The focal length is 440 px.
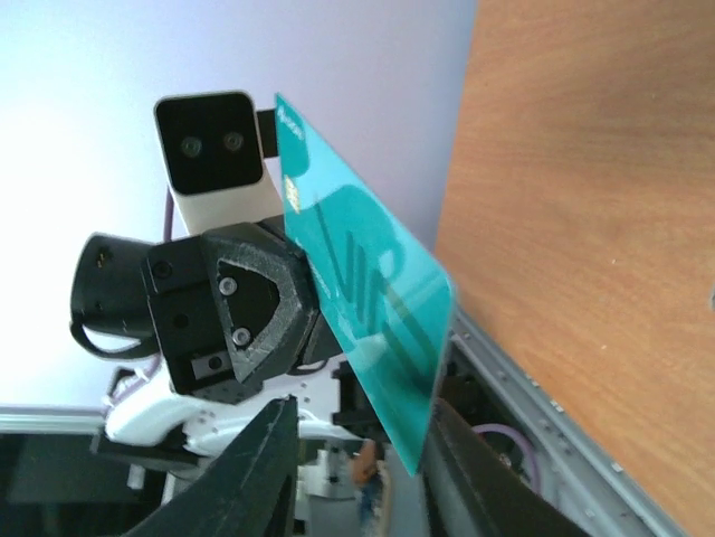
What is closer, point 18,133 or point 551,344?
point 551,344

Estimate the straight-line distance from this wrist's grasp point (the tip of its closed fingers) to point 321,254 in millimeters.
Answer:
41

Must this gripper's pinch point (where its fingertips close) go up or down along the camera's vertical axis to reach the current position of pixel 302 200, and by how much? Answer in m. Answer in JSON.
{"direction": "up", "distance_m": 0.051}

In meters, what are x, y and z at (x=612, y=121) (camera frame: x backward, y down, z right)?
(-0.318, -0.105, 0.189)

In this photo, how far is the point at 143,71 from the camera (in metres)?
0.614

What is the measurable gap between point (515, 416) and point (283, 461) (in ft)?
1.237

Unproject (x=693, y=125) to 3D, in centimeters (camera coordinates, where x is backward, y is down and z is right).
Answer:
(-25.3, -8.1, 19.7)

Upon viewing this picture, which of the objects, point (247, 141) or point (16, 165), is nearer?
point (247, 141)

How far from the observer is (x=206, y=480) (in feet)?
0.201

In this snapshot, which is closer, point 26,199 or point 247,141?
point 247,141

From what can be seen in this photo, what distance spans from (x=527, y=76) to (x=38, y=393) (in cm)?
86.0

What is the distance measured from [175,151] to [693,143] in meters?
0.282

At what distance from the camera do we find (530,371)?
1.304ft

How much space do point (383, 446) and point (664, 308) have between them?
0.663 meters

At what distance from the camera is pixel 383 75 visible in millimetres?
663

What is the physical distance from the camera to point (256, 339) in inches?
6.33

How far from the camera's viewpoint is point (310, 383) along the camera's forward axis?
45.9 centimetres

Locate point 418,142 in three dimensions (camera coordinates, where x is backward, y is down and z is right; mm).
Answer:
(-695, -194, 101)

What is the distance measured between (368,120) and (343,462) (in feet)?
3.262

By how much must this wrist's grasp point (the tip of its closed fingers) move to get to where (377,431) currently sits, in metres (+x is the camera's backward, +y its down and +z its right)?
(-0.325, 0.125, 0.021)

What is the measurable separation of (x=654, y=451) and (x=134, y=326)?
31.9cm

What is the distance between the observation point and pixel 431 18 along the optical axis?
64.8cm

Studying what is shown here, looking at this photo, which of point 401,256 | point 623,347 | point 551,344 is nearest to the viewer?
point 401,256

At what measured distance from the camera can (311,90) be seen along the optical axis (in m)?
0.658

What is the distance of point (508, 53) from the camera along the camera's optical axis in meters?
0.486

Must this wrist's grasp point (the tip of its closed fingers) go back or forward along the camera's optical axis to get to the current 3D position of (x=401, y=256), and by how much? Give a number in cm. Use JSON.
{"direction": "back", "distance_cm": 2.5}

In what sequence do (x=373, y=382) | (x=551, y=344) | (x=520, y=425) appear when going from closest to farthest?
(x=373, y=382)
(x=551, y=344)
(x=520, y=425)
